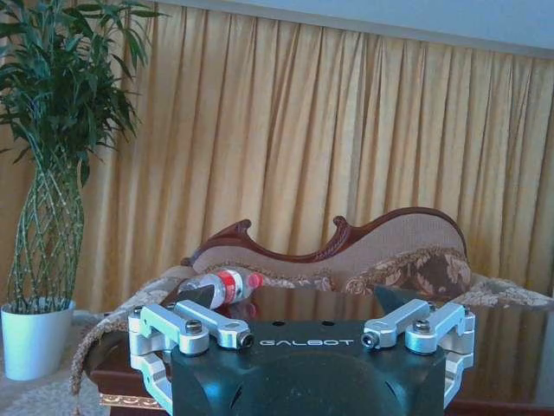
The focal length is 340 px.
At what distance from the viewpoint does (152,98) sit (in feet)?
8.020

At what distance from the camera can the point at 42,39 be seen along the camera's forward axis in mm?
1627

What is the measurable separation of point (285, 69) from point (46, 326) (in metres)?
2.191

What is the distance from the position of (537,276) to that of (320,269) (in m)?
2.015

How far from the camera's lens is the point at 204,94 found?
2475 millimetres

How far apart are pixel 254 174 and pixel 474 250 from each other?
72.76 inches

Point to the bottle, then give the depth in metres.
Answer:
(224,286), 0.615 metres

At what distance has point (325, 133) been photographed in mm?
2536

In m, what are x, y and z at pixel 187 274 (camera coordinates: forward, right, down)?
(1.791, -0.477, 0.326)

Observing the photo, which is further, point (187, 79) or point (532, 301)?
point (187, 79)

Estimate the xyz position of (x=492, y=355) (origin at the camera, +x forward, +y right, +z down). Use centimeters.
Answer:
(54.3, 34.5, 23.0)

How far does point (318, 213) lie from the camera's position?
8.335 ft

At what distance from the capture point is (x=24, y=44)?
164.8 centimetres

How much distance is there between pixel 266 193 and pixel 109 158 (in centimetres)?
114.3

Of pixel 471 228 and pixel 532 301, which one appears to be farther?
pixel 471 228

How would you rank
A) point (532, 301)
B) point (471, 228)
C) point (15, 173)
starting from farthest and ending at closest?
point (471, 228), point (15, 173), point (532, 301)

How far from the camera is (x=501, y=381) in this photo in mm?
459

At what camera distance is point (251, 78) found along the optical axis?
8.212 feet
